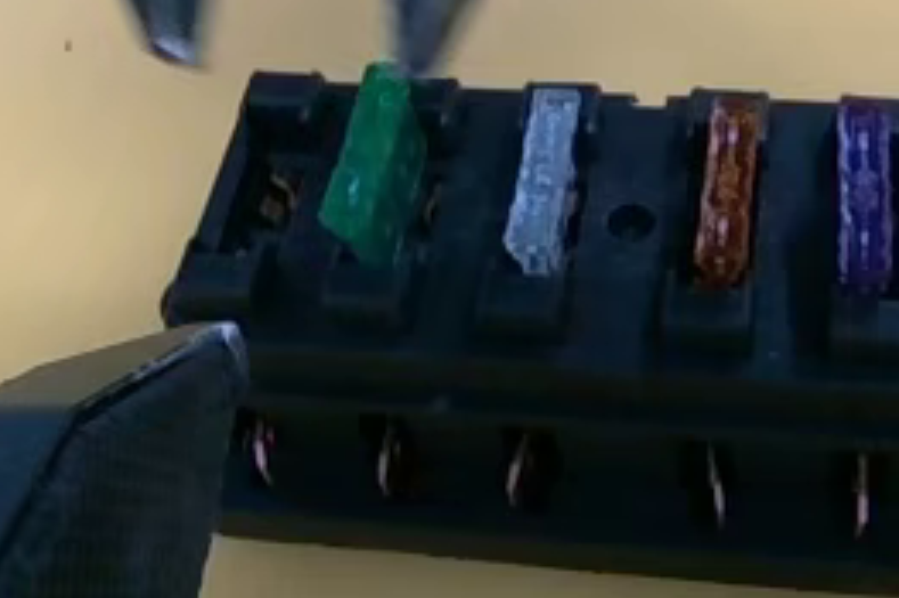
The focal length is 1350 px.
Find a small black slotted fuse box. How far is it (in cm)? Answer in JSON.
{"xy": [801, 353], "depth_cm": 12.4}
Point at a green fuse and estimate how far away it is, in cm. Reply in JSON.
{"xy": [377, 182], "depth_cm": 12.8}
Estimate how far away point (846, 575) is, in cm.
13.4
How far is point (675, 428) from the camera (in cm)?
12.6
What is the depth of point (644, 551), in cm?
13.6
